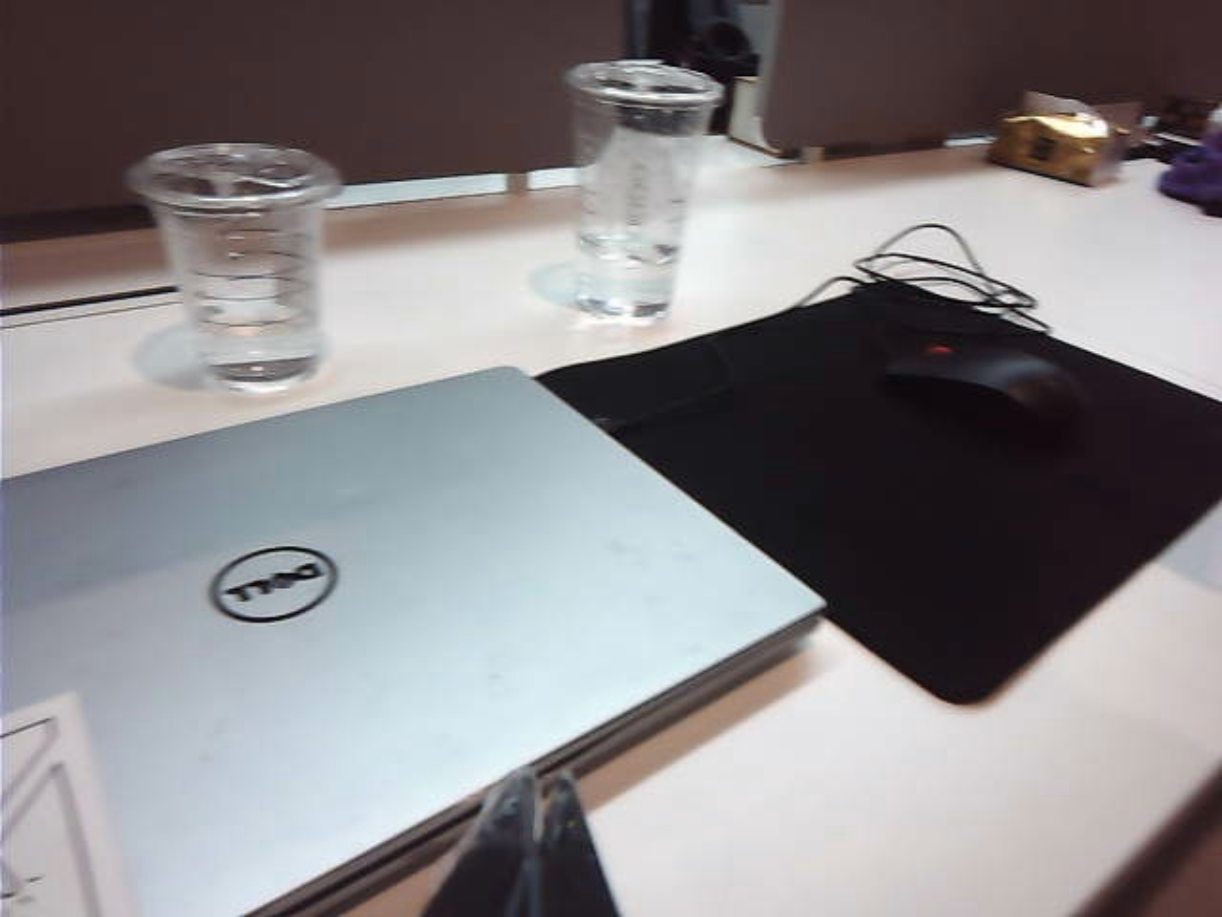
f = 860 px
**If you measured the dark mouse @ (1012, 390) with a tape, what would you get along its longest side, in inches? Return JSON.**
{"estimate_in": 4.0}

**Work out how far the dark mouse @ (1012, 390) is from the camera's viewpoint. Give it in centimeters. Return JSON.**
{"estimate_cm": 47.3}

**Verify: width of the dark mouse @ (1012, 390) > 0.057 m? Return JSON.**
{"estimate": false}

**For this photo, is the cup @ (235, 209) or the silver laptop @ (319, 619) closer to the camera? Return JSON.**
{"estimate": "silver laptop"}

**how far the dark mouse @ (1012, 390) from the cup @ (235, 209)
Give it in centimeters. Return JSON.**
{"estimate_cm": 40.5}

